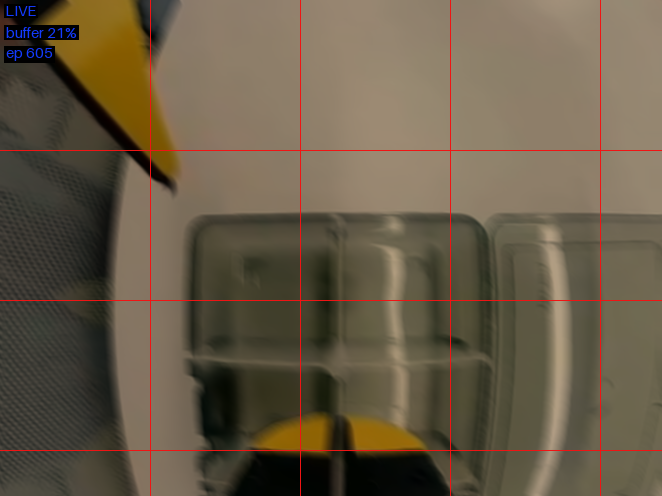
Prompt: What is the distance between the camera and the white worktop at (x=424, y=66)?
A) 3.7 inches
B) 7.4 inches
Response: B

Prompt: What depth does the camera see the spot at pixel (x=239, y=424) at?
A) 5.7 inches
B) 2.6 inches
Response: A

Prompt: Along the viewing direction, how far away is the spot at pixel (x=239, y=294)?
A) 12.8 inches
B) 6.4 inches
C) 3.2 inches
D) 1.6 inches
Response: B

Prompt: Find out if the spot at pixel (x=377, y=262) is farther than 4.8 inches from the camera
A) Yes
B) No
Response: A

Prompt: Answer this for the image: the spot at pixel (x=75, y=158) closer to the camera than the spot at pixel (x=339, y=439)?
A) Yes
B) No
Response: B

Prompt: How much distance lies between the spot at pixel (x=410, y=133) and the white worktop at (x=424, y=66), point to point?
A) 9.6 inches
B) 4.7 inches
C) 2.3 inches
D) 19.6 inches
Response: C

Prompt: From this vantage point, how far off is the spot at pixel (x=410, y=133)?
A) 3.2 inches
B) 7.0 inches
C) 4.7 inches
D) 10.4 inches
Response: B

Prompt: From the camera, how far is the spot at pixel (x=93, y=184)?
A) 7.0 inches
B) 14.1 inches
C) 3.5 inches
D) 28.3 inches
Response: A

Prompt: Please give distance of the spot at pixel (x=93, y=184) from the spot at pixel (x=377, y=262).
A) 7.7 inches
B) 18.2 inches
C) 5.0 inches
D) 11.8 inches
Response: A

